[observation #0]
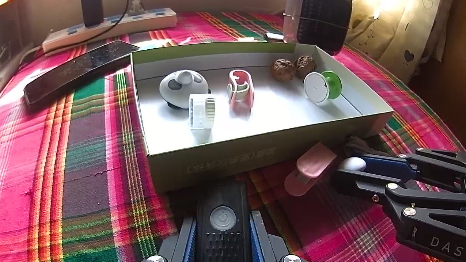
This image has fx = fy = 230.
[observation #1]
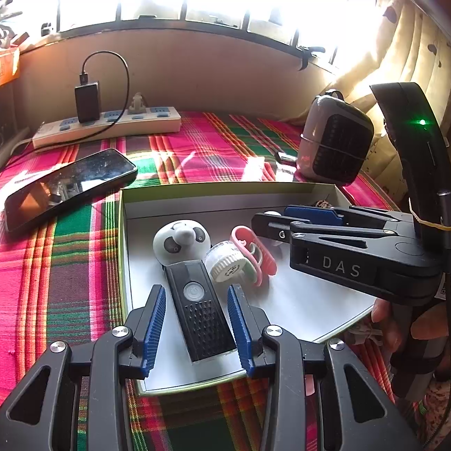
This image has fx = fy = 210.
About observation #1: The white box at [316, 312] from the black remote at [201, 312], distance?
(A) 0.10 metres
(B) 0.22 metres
(A) 0.10 metres
